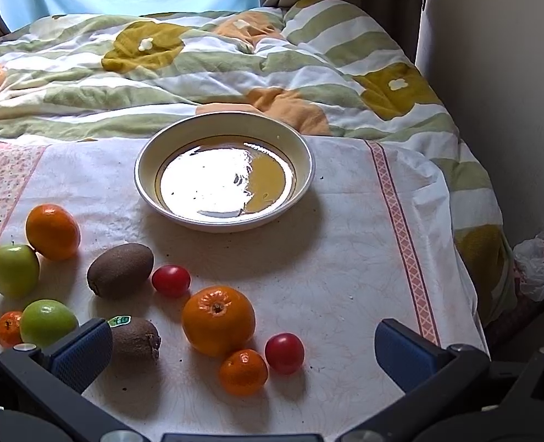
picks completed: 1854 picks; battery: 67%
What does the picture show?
A gripper's view of a cream bowl and assorted round fruits and vegetables on a white cloth, with a patterned bedspread behind.
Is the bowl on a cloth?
Yes, a white cloth.
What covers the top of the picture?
It is a patterned bedspread with wavy green and white stripes and flowers.
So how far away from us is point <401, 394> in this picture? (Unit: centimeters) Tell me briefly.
31.0 cm or so.
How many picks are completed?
1854 picks
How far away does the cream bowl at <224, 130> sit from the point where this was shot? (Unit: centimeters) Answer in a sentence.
Its depth is about 52.3 cm.
